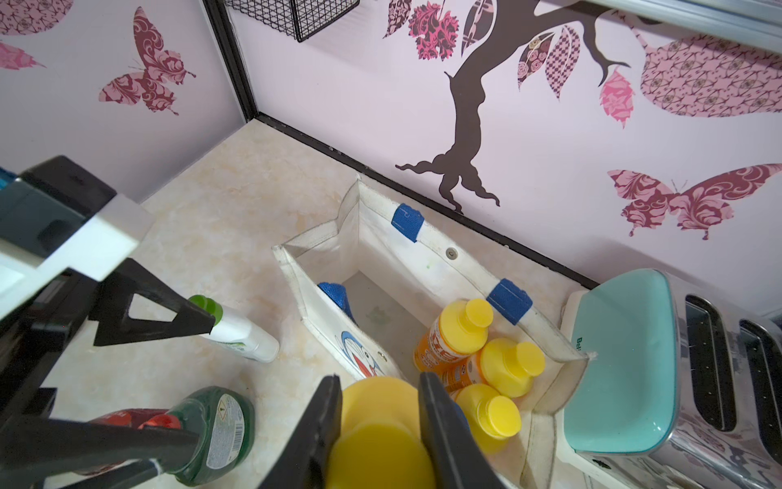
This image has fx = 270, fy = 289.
Query: Tap the smooth yellow cap at (498, 411) on its right side, camera view. Does the smooth yellow cap at (498, 411) end up closer or farther, relative to the white bottle at (237, 333)?
Result: closer
Query: Turned upside down by a half turn, would the image show the toaster at (669, 418) in its left half?
Result: yes
Query: To crop this photo so the smooth yellow cap at (498, 411) stays in but the toaster at (669, 418) is cut off, which side should I trim from, right or left?
Result: right
Query: Does the white bottle at (237, 333) lie within pixel columns 0 to width / 2?
Result: yes
